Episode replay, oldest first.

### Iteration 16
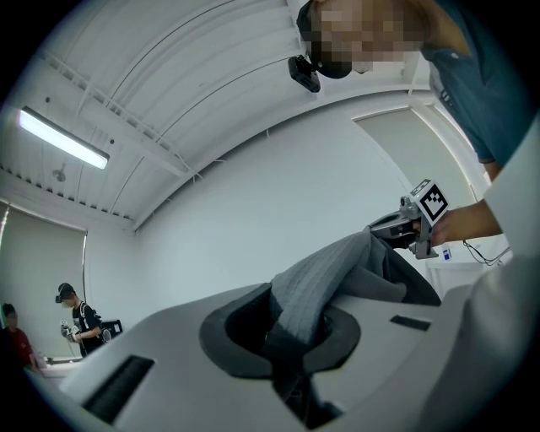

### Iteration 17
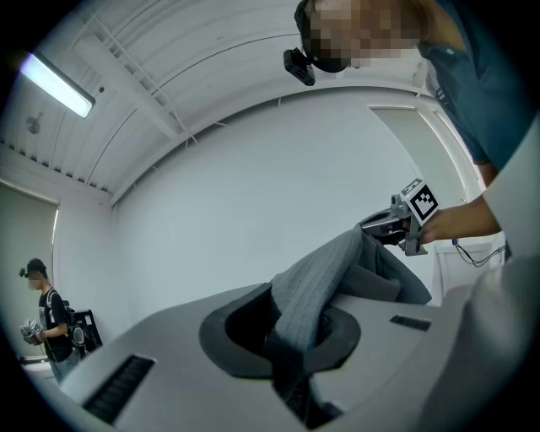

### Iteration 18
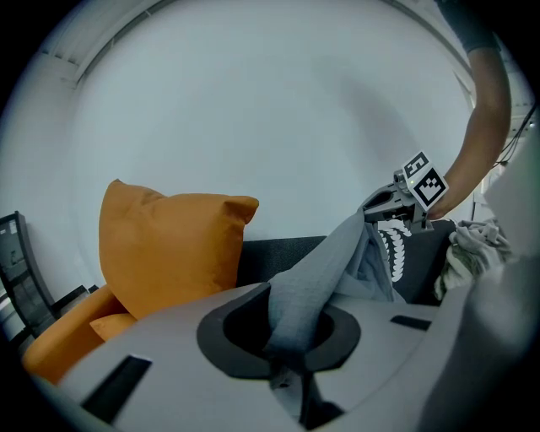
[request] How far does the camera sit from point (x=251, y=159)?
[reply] 0.33 m
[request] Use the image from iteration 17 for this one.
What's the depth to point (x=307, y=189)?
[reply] 0.86 m
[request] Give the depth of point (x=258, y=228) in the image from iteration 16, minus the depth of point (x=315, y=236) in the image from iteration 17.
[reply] 0.31 m
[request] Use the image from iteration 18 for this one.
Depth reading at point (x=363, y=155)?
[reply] 0.34 m
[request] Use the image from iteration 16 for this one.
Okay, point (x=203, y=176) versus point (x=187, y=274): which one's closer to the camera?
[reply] Point (x=187, y=274)
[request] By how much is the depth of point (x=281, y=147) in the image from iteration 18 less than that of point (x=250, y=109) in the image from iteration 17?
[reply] 0.81 m
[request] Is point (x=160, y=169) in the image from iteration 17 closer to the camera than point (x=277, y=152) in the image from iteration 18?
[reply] No
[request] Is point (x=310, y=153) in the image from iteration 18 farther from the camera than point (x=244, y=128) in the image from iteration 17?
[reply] No
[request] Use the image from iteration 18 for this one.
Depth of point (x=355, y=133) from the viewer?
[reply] 0.33 m
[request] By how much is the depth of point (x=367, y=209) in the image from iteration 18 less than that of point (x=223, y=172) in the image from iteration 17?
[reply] 0.77 m
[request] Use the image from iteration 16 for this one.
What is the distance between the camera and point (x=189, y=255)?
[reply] 1.30 m
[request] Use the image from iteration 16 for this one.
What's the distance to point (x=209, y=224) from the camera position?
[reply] 1.30 m
